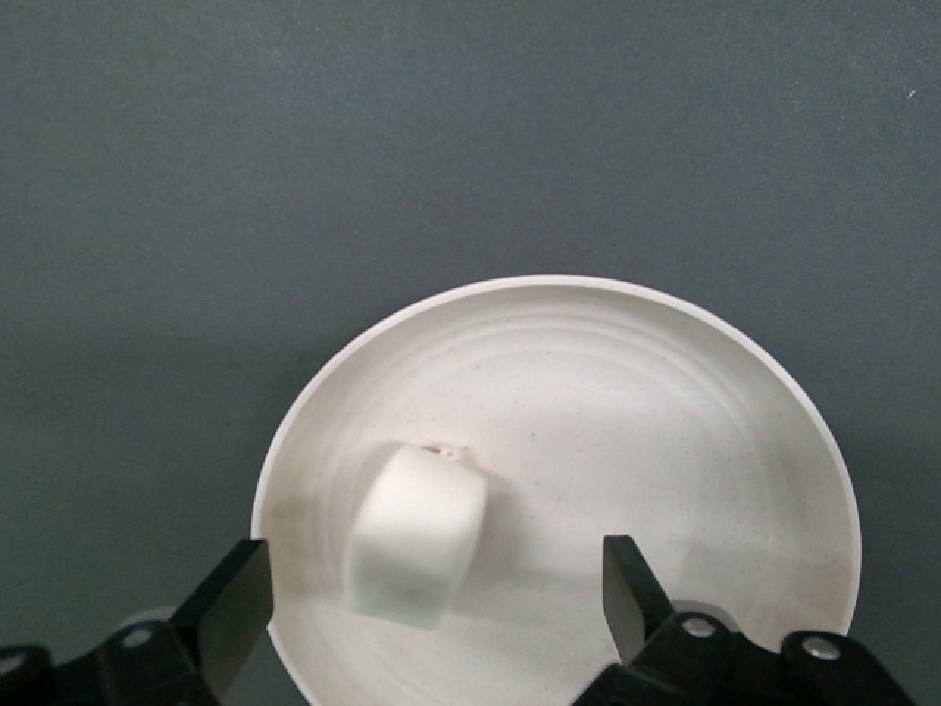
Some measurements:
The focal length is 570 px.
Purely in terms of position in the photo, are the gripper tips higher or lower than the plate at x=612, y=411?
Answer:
lower
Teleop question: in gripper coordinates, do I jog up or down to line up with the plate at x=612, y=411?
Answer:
up
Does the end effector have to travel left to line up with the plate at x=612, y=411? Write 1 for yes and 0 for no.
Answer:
0
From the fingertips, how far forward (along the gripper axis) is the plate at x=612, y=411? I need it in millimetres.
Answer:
around 38 mm
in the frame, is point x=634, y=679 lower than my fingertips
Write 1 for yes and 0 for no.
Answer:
1
